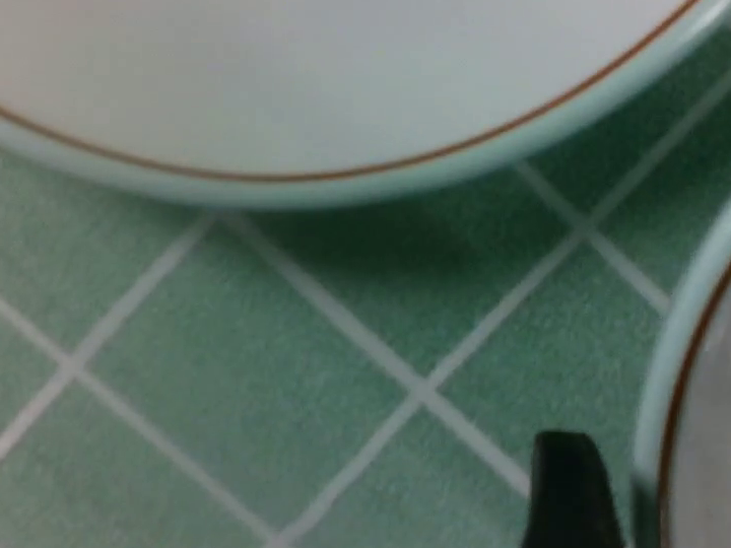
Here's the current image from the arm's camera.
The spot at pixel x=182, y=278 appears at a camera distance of 162 mm.
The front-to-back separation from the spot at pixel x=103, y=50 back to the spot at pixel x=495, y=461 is 23 mm.
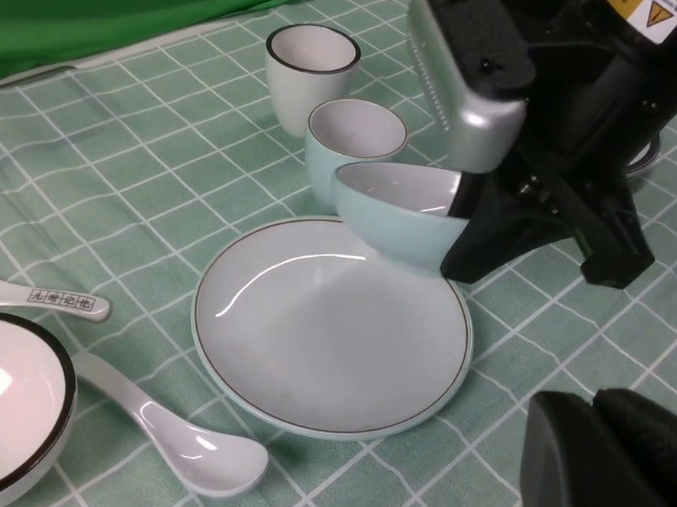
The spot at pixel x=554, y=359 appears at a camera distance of 469 mm.
